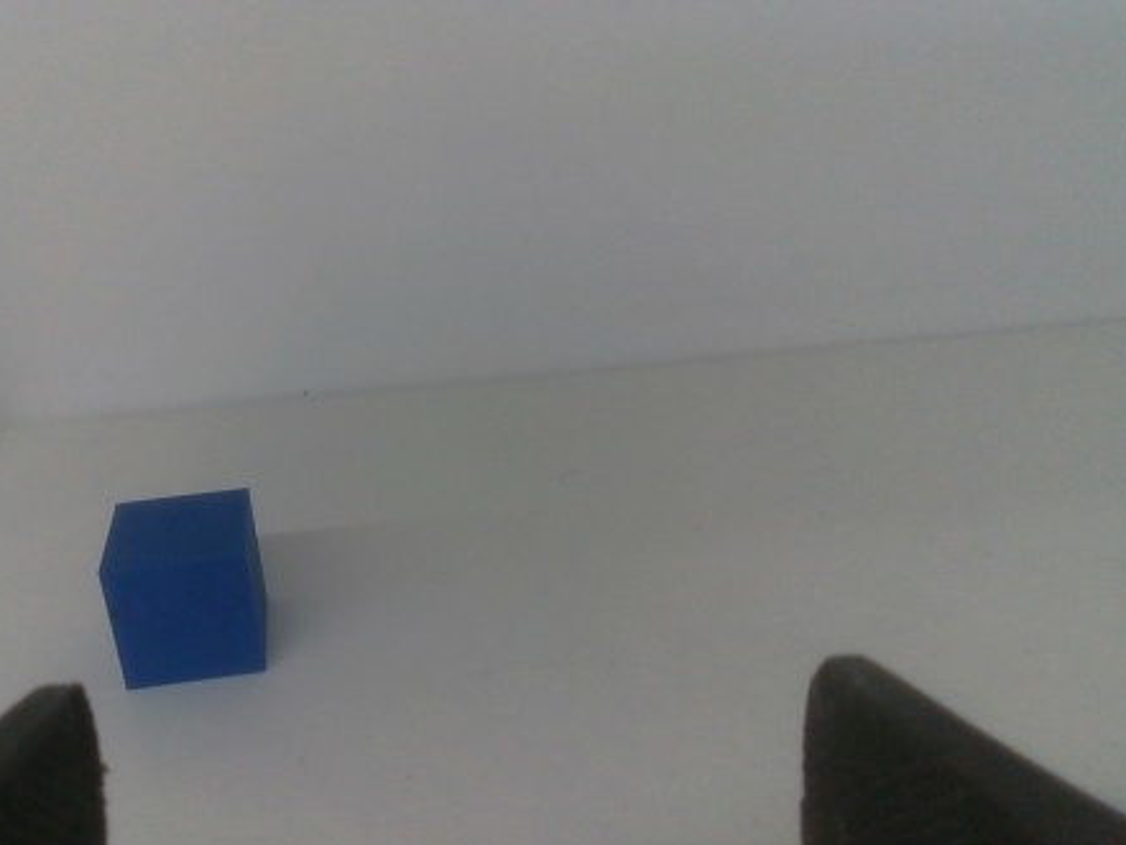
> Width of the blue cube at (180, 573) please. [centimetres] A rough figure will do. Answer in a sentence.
My estimate is 5 cm.
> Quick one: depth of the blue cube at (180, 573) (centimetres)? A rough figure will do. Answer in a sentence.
I'd estimate 40 cm.
